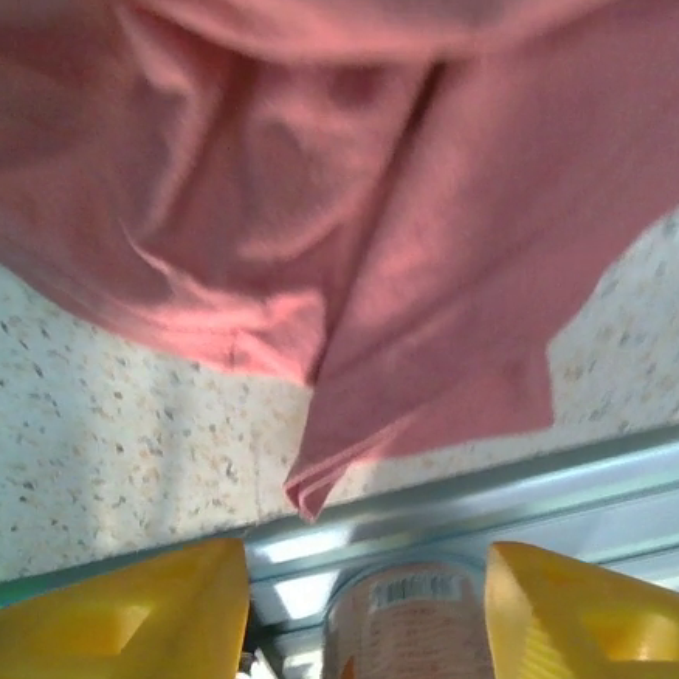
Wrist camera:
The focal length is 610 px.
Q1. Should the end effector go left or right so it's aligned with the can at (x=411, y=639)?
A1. Right

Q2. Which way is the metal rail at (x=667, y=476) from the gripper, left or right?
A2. Right

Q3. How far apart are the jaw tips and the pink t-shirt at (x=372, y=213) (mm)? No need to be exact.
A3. 87 millimeters

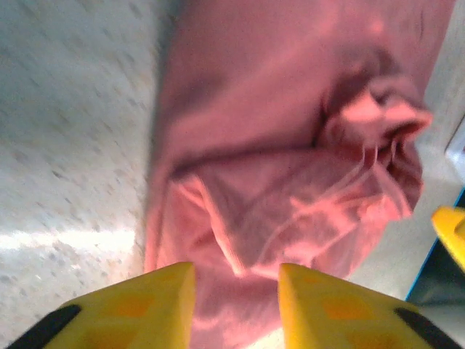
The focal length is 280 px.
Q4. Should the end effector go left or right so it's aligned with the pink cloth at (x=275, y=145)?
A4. Right

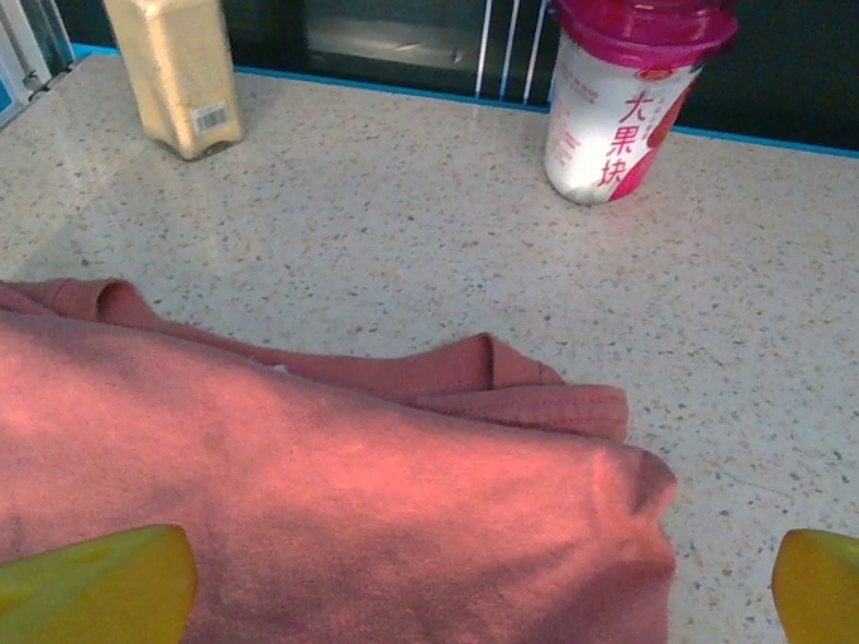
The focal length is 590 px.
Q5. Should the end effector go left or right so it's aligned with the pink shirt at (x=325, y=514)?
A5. Left

